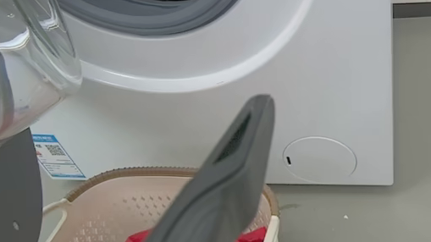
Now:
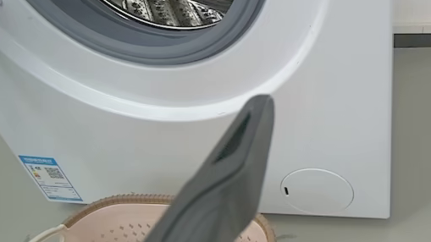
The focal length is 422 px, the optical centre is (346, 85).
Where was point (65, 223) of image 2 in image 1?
[67, 197]
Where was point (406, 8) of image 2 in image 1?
out of view
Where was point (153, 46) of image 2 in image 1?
[146, 16]
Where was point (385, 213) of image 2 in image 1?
[389, 180]
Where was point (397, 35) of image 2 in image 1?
[396, 5]
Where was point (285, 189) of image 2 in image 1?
[288, 159]
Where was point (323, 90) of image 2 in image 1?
[322, 55]
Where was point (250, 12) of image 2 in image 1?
out of view
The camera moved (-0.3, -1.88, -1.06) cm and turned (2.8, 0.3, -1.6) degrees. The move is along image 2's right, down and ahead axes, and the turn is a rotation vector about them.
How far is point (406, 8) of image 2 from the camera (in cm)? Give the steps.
In image 1: out of view, so can't triangulate
Estimated depth ≈ 109.5 cm
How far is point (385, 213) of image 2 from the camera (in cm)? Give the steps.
In image 1: (389, 180)
Lens distortion: small
Corrected for the turn = (389, 180) rotated by (-2.8, -0.3, 1.6) degrees = (384, 203)
Disparity in y = 203 - 213 = -10 px
Pixels from centre = 203 - 85 = 118 px
Depth = (focal length × move down - pixels from centre × move ahead) / disparity = (422 × (-1.88) - 118 × (-1.06)) / (-10) = (-793.36 - (-125.08)) / (-10) = -668.28 / (-10) = 66.8 cm
